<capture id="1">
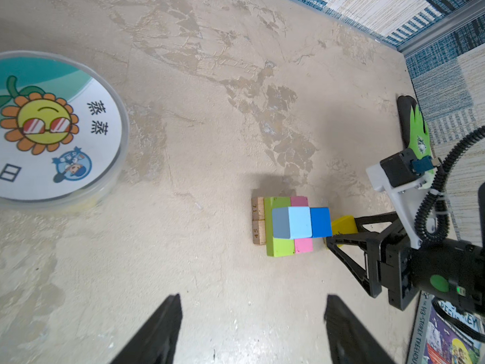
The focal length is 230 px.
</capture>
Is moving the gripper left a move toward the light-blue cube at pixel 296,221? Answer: No
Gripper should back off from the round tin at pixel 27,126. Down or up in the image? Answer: Down
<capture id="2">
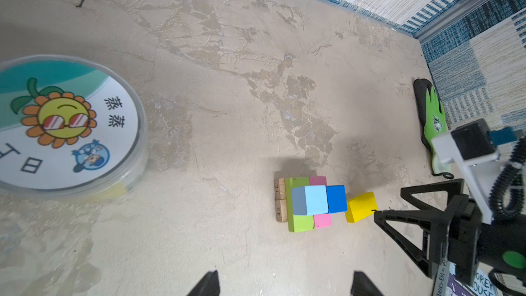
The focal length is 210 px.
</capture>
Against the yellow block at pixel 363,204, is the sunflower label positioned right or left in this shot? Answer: Left
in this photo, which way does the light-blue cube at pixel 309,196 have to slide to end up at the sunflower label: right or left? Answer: Left
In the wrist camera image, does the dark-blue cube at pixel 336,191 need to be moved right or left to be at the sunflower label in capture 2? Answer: Left
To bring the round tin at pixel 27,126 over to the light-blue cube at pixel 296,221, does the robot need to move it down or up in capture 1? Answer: Down
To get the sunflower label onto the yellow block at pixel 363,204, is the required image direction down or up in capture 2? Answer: Down
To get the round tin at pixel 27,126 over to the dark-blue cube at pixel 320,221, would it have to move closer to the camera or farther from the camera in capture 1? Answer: Farther
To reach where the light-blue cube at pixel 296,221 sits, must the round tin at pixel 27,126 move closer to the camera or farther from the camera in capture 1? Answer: Farther
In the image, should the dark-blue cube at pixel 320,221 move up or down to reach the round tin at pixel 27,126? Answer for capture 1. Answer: Up
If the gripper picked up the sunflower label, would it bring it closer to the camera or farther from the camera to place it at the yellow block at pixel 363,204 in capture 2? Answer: Farther
